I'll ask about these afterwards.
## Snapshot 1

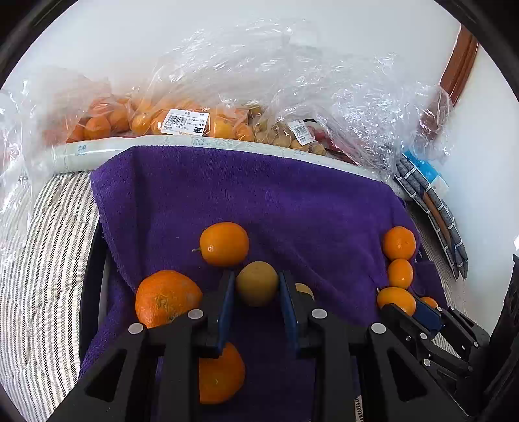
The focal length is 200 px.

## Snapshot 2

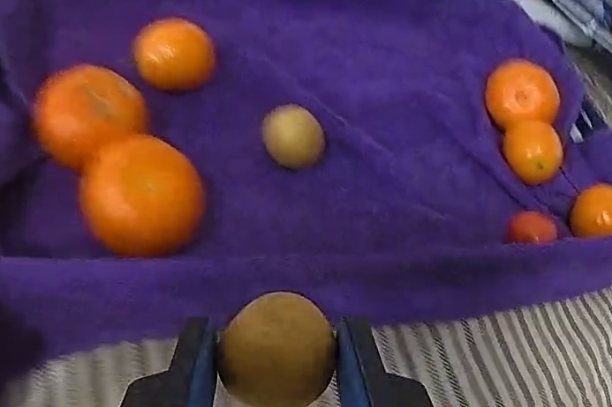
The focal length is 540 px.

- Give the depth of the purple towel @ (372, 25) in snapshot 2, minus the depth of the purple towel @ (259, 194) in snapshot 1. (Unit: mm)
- 125 millimeters
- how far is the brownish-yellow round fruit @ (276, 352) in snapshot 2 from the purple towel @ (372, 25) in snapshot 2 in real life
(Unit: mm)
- 250 millimeters
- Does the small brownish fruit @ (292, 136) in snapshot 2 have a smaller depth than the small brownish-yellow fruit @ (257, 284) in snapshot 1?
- no
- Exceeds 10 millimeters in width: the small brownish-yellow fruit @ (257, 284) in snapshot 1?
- yes
